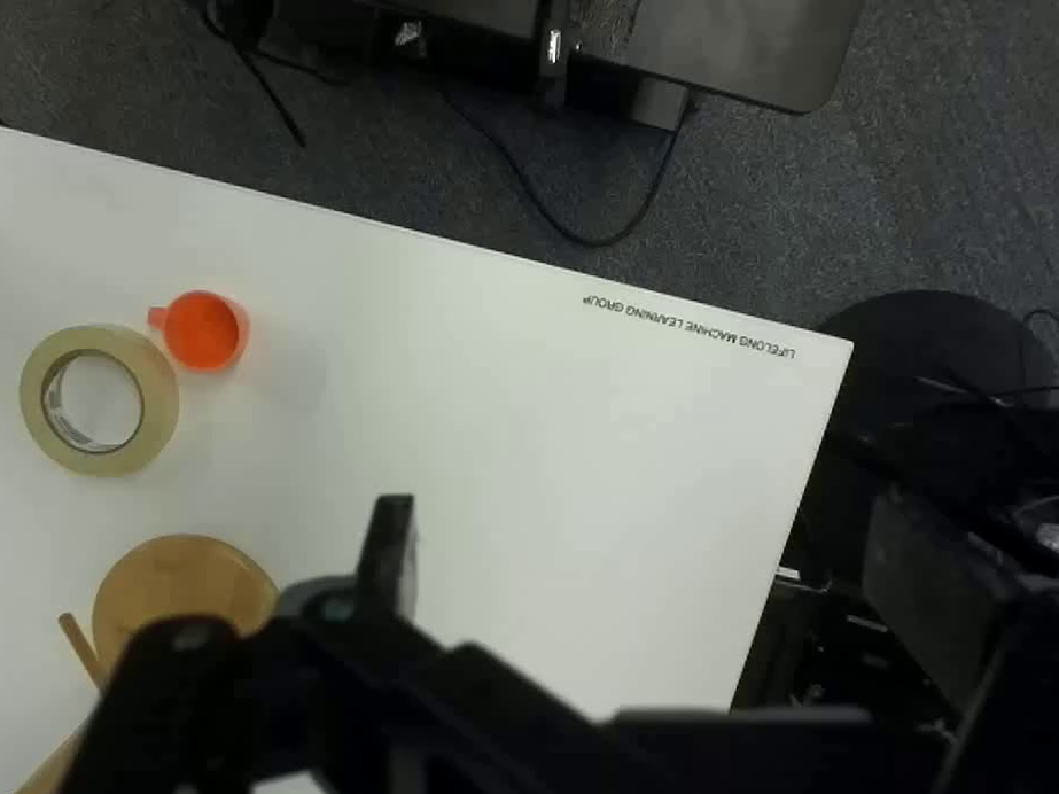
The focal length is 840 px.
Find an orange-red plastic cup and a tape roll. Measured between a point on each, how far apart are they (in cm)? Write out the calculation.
Orange-red plastic cup: pixel (200, 322), depth ~ 62.4 cm
Tape roll: pixel (113, 342), depth ~ 62.3 cm
Offset across the image ~ 6.6 cm
Depth offset = 62.4 - 62.3 = 0.1 cm
Distance = sqrt(offset across the image**2 + depth offset**2) = sqrt(6.6**2 + 0.1**2) = 6.6 cm
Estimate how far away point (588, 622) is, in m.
0.662
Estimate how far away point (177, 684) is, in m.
0.099
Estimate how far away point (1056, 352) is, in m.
1.325
